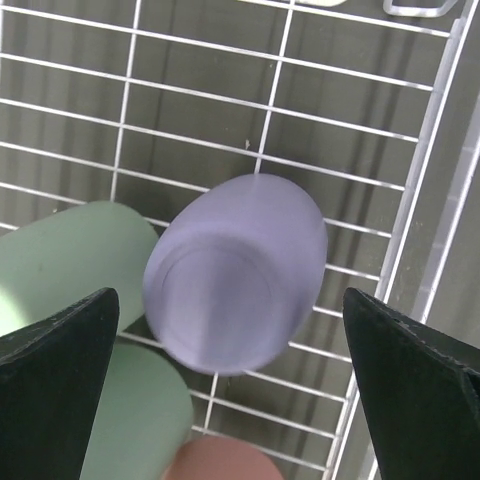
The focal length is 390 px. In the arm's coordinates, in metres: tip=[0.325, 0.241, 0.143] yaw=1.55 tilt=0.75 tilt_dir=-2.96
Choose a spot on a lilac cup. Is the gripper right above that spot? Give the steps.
Lilac cup: at (235, 270)
Going straight down, the gripper lands at: (230, 296)
Error right in the image ≈ 0.007 m
Error up in the image ≈ 0.016 m
Image right, in the arm's axes = (cos(yaw), sin(yaw)) = (cos(1.55), sin(1.55)) = (0.021, 1.000)
Image up, in the arm's axes = (-sin(yaw), cos(yaw)) = (-1.000, 0.021)
Move = error right · image right + error up · image up = 0.007 · (0.021, 1.000) + 0.016 · (-1.000, 0.021) = (-0.016, 0.007) m
New position = tip + move = (0.325, 0.241) + (-0.016, 0.007) = (0.309, 0.248) m
Distance to move = √((-0.016)² + 0.007²) = 0.017 m
Lined up (within 0.02 m)? 0.017 < 0.02, so yes
